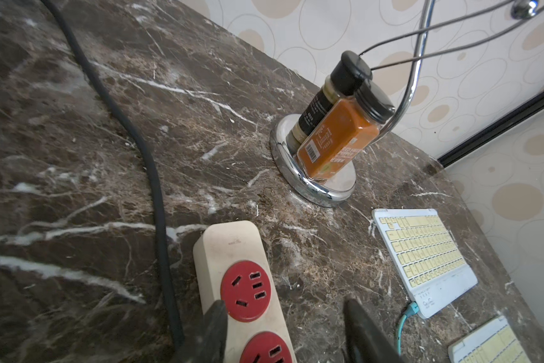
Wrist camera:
1. If the camera were centred on the cream power strip and should pan to centre the orange spice bottle located at column 346, row 130, which pan direction would be an error, right or left?
Left.
2. From the camera's view, would pushing the orange spice bottle located at column 346, row 130 on its right side make it slide toward the cream power strip?
Yes.
